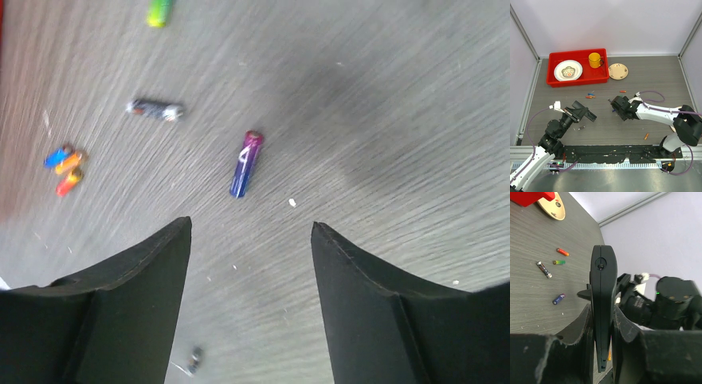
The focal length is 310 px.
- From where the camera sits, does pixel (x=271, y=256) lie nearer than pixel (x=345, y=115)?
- no
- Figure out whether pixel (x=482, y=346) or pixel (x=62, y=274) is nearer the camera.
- pixel (x=482, y=346)
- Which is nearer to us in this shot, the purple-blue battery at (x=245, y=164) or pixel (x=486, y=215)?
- pixel (x=486, y=215)
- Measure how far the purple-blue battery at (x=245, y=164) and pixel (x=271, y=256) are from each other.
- approximately 2.8 inches
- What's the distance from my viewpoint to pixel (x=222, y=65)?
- approximately 6.9 inches
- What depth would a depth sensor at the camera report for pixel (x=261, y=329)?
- approximately 10.0 inches
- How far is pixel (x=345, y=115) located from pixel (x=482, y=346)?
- approximately 5.0 inches
